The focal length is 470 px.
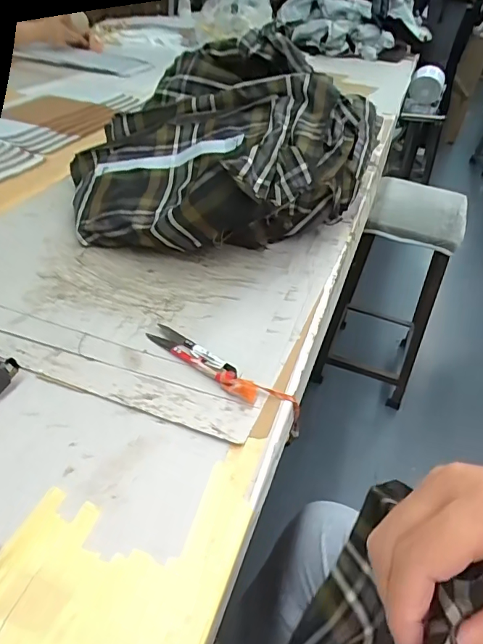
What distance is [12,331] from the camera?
447mm

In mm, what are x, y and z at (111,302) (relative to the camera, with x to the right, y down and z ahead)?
(-137, -21, 497)

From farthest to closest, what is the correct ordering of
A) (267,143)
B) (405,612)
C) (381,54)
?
1. (381,54)
2. (267,143)
3. (405,612)

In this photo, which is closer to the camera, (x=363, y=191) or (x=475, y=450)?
(x=363, y=191)

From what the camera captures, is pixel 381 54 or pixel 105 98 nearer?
pixel 105 98

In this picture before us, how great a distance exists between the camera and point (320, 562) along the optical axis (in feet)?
1.828

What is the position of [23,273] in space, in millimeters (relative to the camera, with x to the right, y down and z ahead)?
(-244, -54, 531)

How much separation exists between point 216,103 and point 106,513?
0.561 meters

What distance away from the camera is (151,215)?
552 millimetres

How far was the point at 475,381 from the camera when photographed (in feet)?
6.371

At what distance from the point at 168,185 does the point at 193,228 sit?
0.361ft

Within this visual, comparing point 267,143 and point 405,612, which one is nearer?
point 405,612

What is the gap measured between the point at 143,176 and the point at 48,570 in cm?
47.6

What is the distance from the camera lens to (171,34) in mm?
1660

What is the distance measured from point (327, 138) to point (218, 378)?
0.339 m

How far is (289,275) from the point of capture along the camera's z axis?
1.807 ft

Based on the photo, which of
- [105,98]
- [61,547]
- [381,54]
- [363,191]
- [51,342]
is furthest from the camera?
[381,54]

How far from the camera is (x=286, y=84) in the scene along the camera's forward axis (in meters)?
0.615

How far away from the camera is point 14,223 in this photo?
625 mm

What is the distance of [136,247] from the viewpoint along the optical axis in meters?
0.570

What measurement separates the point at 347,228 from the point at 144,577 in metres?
0.507

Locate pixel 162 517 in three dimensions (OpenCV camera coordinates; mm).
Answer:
(-52, 129, 313)

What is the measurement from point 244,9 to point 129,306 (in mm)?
1163
